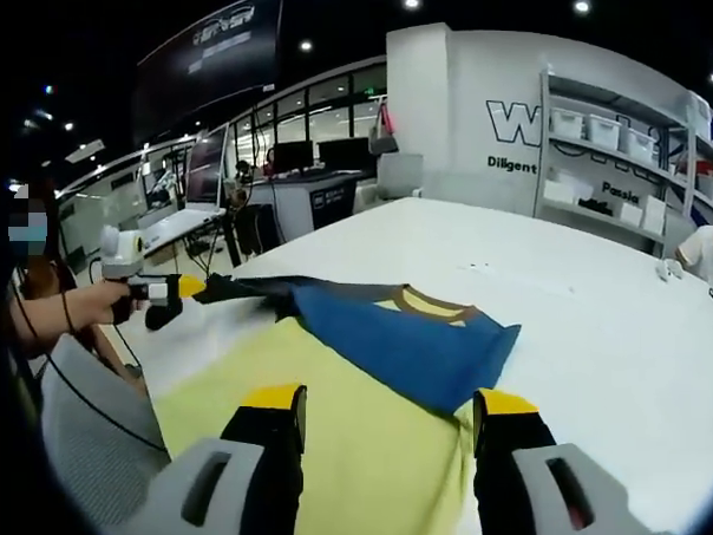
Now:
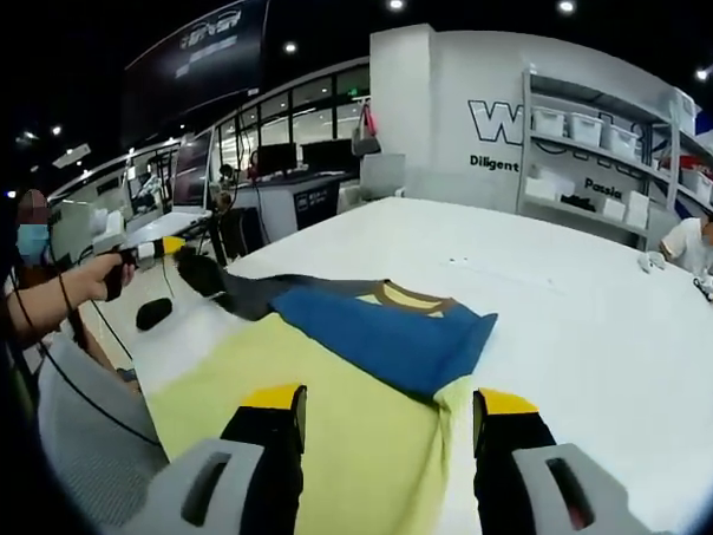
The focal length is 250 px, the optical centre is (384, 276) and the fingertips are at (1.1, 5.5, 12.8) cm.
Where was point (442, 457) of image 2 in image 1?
[461, 475]
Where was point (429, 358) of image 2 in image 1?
[448, 370]
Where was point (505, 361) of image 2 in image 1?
[528, 375]
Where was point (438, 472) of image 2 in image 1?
[457, 489]
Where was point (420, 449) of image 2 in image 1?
[439, 465]
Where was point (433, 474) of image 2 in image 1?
[452, 490]
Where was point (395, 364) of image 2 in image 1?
[414, 375]
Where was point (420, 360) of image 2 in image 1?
[440, 372]
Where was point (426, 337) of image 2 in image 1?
[447, 347]
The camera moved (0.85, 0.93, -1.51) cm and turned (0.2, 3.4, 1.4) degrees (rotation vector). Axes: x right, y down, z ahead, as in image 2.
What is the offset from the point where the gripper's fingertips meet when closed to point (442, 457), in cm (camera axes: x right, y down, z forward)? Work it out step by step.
Match in image 1: (461, 475)
Lens distortion: too large to triangulate
Estimated depth ≈ 17.4 cm
Right of the camera ≈ 5.1 cm
Down from the camera ≈ 16.0 cm
From the fingertips = (right, down, depth) − fingertips = (5.1, 16.0, 17.4) − (1.1, 5.5, 12.8) = (4.0, 10.5, 4.6) cm
Is that point where the fingertips would close? no
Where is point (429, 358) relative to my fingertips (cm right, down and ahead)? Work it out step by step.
Match in image 1: (448, 370)
Lens distortion: too large to triangulate
Estimated depth ≈ 28.5 cm
Right of the camera ≈ 5.4 cm
Down from the camera ≈ 9.8 cm
From the fingertips = (right, down, depth) − fingertips = (5.4, 9.8, 28.5) − (1.1, 5.5, 12.8) = (4.3, 4.3, 15.7) cm
Is that point where the fingertips would close? no
